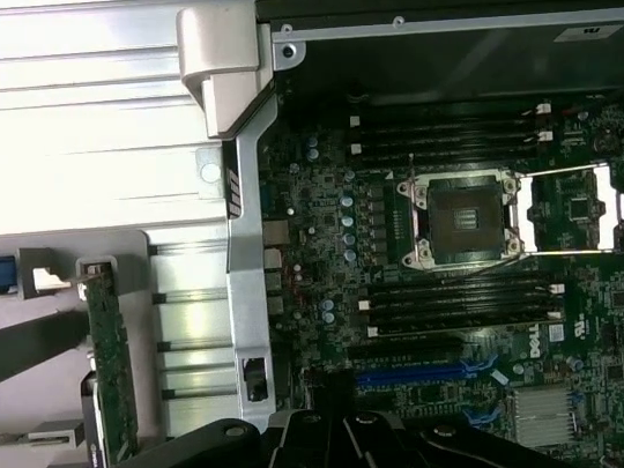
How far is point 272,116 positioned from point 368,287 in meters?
0.172

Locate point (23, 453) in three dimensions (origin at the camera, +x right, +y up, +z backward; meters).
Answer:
(-0.234, -0.178, -0.353)

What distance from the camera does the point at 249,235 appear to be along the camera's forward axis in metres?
0.216

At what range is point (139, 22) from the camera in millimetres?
366

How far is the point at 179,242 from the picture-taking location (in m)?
0.366

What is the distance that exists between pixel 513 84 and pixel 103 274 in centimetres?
32.0

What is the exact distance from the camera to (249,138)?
0.712 ft

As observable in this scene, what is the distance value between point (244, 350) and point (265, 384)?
0.018 metres

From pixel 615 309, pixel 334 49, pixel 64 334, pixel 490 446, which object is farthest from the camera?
pixel 615 309

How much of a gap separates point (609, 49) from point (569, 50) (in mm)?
26

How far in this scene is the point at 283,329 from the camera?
347 millimetres

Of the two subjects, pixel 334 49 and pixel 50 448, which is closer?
pixel 334 49

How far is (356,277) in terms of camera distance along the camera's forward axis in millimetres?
352

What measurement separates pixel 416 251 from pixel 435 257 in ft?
0.051

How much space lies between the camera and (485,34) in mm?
215

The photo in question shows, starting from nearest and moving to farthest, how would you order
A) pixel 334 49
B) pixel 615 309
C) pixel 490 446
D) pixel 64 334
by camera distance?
pixel 490 446, pixel 334 49, pixel 64 334, pixel 615 309

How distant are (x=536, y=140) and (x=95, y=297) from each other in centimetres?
33.6

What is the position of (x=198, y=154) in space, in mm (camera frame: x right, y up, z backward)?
(-92, 64, -367)

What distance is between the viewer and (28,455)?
353mm

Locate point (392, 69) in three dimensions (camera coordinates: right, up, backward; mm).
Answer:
(49, 100, -281)

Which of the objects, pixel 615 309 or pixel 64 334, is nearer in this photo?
pixel 64 334

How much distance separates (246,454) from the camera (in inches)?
3.77
